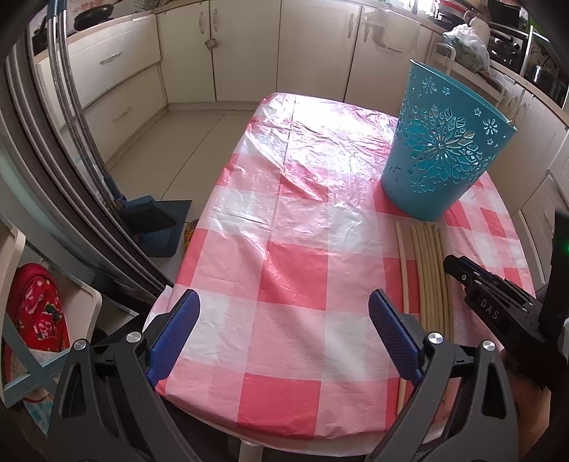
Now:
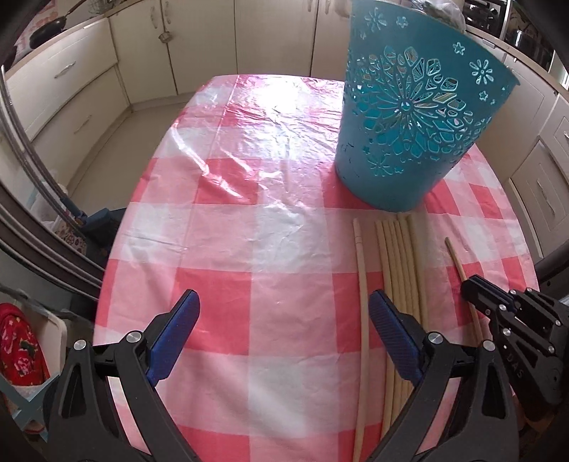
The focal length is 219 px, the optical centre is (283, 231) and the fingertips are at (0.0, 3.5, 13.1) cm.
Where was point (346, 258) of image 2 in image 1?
[392, 248]
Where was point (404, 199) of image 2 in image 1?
[431, 212]
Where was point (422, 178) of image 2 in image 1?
[445, 197]
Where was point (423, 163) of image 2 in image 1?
[447, 185]
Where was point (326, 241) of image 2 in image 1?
[378, 235]
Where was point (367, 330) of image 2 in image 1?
[407, 299]
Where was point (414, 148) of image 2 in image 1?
[442, 174]
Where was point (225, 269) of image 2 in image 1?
[308, 246]
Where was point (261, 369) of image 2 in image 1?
[335, 321]
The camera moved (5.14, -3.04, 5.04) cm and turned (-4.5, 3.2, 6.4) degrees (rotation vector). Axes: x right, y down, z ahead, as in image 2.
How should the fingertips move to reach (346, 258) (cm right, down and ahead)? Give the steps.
In image 1: (392, 248)
Lens distortion: small
Corrected for the turn = (392, 248) rotated by (4.5, -3.2, -6.4) degrees = (377, 219)
Shift in y = 219 - 258 = -39 px
Pixels from centre = 219 - 231 = -12 px
Depth = (focal length * move down - pixels from centre * move ahead) / shift = (219 * (-3.04) - (-12) * 5.04) / (-39) = (-665.76 - (-60.48)) / (-39) = -605.28 / (-39) = 15.5 cm
Right of the camera: about 4.6 cm
Down from the camera: about 2.0 cm
Offset = (right, down, depth) - fingertips = (4.6, 2.0, 15.5) - (0.0, 3.5, 13.1) = (4.6, -1.5, 2.4) cm
Would closing now pinch that exact spot? no
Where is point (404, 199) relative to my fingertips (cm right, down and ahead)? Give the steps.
In image 1: (431, 212)
Lens distortion: too large to triangulate
Estimated depth: about 16.2 cm
Right of the camera: about 10.2 cm
Down from the camera: about -2.6 cm
Offset = (right, down, depth) - fingertips = (10.2, -2.6, 16.2) - (0.0, 3.5, 13.1) = (10.2, -6.1, 3.1) cm
Would closing now pinch that exact spot? no
